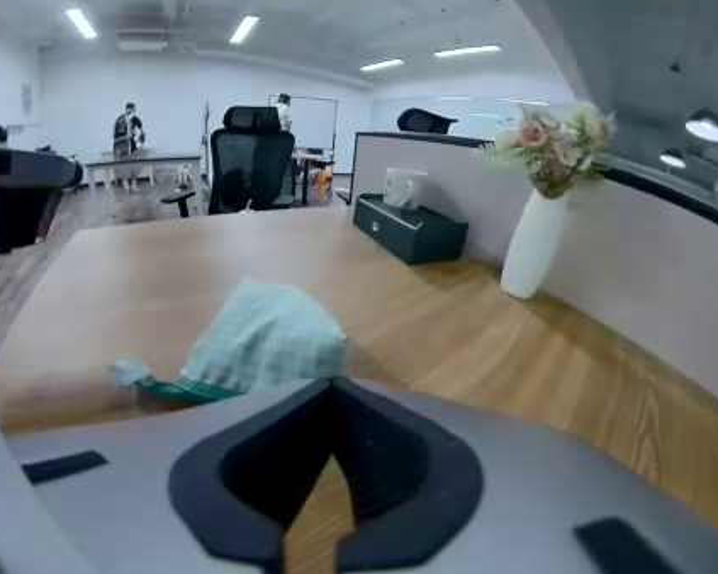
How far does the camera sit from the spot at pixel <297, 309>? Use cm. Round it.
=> about 22 centimetres
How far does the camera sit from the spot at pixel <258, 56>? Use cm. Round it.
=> about 362 centimetres
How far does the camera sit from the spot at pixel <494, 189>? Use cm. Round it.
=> about 47 centimetres
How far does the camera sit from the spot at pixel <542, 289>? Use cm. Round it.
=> about 46 centimetres
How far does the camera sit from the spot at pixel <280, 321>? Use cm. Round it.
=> about 20 centimetres
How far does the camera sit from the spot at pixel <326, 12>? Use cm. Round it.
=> about 270 centimetres
